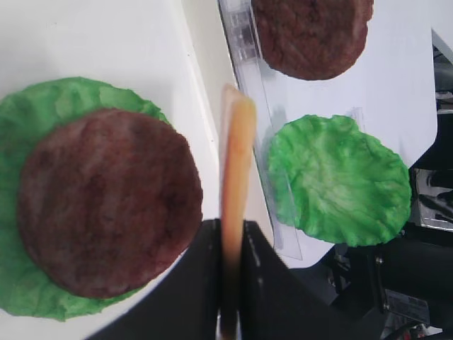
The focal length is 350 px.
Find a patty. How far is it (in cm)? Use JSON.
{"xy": [109, 205], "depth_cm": 16.2}
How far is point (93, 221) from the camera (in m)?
0.158
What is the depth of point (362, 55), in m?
0.394
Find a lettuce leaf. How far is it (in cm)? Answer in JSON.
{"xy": [345, 182], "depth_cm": 27.4}
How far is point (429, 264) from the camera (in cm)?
40.1
